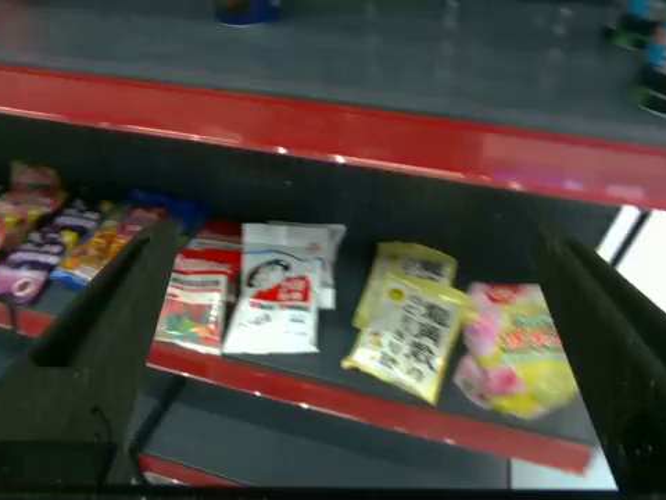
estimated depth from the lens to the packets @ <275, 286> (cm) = 70.2
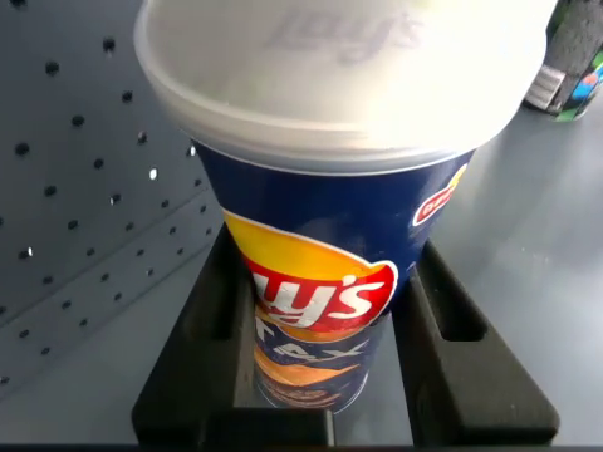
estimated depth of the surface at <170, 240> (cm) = 26.8
